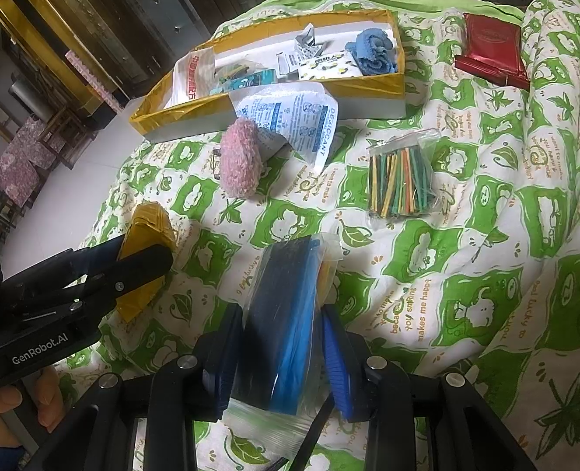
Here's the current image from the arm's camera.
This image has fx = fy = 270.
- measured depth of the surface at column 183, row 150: 0.26 m
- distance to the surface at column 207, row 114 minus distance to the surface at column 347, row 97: 0.04 m
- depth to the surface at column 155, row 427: 0.05 m
